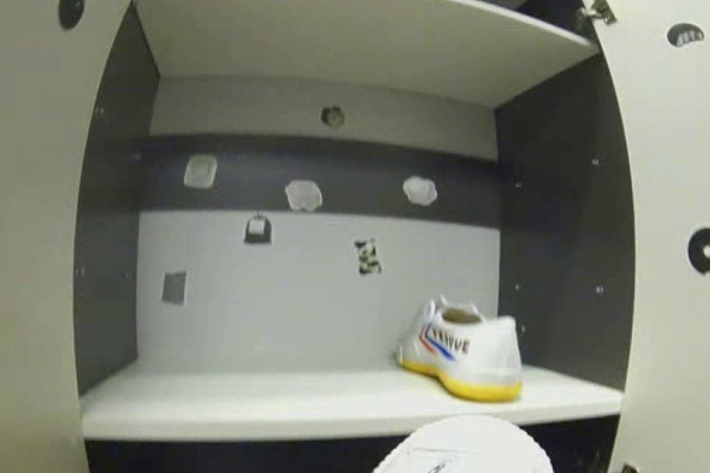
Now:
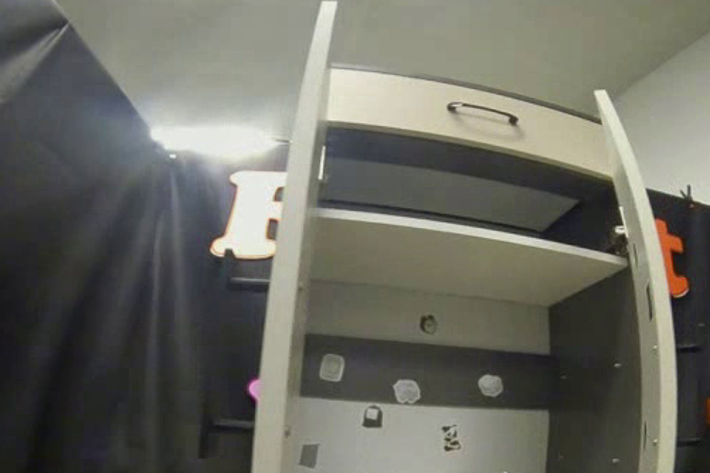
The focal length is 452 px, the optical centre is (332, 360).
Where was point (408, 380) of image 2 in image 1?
[305, 181]
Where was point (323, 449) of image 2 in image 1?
[192, 278]
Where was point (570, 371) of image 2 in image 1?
[527, 180]
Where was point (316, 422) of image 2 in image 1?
[181, 242]
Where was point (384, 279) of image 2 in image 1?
[270, 63]
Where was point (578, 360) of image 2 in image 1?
[538, 170]
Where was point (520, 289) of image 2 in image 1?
[458, 79]
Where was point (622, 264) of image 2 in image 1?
[593, 48]
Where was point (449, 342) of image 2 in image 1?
[362, 137]
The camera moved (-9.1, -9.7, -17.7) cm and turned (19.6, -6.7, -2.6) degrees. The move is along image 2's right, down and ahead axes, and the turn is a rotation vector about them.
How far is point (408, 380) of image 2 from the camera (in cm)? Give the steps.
Match in image 1: (305, 181)
Lens distortion: too large to triangulate
Depth by eye ≈ 76.5 cm
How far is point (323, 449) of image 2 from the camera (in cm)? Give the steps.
Match in image 1: (192, 278)
Lens distortion: too large to triangulate
Depth by eye ≈ 73.5 cm
